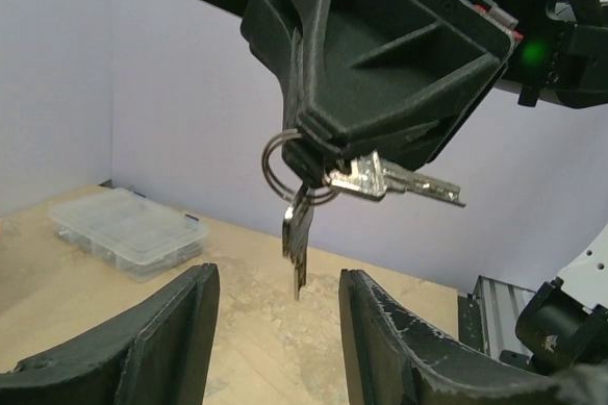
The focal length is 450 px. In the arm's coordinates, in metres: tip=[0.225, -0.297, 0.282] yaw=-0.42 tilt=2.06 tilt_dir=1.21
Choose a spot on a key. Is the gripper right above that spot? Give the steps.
Key: at (396, 177)
Spot straight below the gripper: (277, 278)
Error right in the image ≈ 0.026 m
Error up in the image ≈ -0.026 m, after correcting for the viewing angle (in raw pixels, the point is above the landing spot)
Image right, in the arm's axes = (cos(yaw), sin(yaw)) = (cos(-0.42), sin(-0.42)) = (0.913, -0.408)
Image up, in the arm's axes = (-sin(yaw), cos(yaw)) = (0.408, 0.913)
Move = error right × image right + error up × image up = 0.026 × (0.913, -0.408) + (-0.026) × (0.408, 0.913) = (0.013, -0.034) m
Target = tip + move = (0.225, -0.297) + (0.013, -0.034) = (0.238, -0.331) m
Distance to move = √(0.013² + (-0.034)²) = 0.036 m
Lined up (within 0.02 m)? 0.036 ≥ 0.02, so no
